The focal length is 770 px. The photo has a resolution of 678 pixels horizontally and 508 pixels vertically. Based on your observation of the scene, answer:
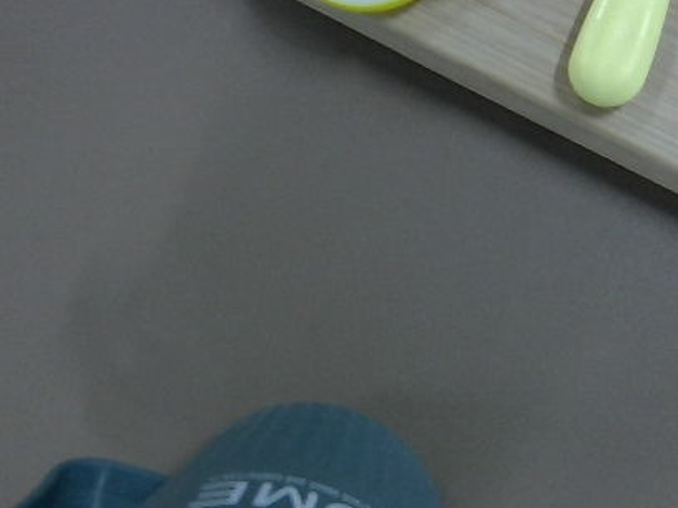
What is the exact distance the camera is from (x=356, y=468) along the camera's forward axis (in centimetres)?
16.0

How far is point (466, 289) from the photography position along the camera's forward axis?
0.235m

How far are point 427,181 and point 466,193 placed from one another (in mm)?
13

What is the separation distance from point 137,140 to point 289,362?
0.286 feet

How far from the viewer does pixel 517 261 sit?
0.770 feet

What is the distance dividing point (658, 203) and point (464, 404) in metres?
0.086

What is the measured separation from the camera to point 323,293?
0.788 ft

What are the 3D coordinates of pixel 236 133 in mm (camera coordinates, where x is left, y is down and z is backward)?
(33, -39, -249)

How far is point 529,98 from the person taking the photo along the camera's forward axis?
22.5 cm

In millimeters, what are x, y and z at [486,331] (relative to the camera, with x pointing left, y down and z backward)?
(-45, 24, -233)

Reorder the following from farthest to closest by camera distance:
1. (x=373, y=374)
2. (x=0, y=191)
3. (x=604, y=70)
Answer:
(x=0, y=191) > (x=373, y=374) > (x=604, y=70)

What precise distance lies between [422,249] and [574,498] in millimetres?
88

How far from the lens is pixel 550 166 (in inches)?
9.33

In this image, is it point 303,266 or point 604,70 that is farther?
point 303,266

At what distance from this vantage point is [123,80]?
256mm

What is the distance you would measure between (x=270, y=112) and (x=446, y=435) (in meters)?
0.116

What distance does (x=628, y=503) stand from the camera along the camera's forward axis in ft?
0.733

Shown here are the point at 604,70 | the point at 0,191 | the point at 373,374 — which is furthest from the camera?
the point at 0,191

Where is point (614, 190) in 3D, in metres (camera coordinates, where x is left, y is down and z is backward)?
(-0.085, -0.020, -0.234)

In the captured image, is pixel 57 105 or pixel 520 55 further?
pixel 57 105

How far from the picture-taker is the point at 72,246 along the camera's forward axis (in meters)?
0.251

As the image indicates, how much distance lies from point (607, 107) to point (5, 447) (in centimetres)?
21.0
